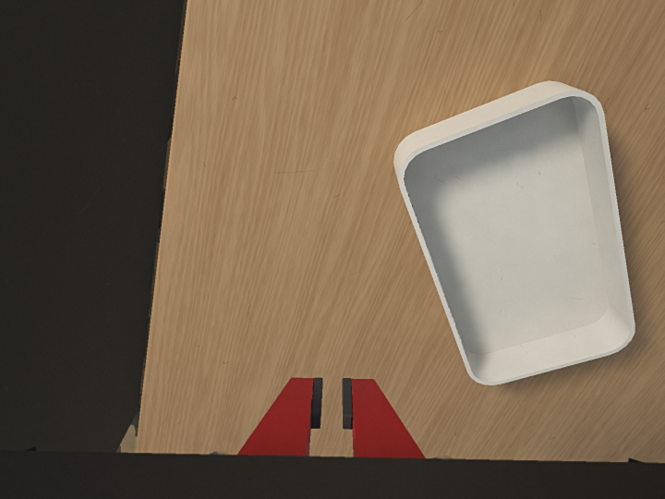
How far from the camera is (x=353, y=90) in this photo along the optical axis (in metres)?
0.271

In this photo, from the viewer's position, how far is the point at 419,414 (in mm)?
391

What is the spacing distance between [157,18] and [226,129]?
2.679 feet

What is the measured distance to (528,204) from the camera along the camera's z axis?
297 millimetres

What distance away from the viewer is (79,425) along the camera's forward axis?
43.66 inches

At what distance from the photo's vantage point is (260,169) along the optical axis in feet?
0.969

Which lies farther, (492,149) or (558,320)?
(558,320)

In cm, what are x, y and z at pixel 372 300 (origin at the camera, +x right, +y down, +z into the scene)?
(2.9, 3.7, 33.9)

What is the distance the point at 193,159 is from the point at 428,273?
175mm

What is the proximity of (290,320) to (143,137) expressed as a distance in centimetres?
84.3

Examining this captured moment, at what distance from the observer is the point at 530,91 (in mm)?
258

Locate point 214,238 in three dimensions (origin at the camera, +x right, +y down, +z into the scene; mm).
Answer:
(-81, -7, 320)

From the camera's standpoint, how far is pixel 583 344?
1.073 ft

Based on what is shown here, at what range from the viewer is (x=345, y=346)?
0.360 metres

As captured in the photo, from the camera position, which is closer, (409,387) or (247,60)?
(247,60)

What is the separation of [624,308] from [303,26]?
0.872 ft

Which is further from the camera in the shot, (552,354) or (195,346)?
(195,346)

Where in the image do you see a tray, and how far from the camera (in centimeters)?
(522, 231), 30.6 centimeters
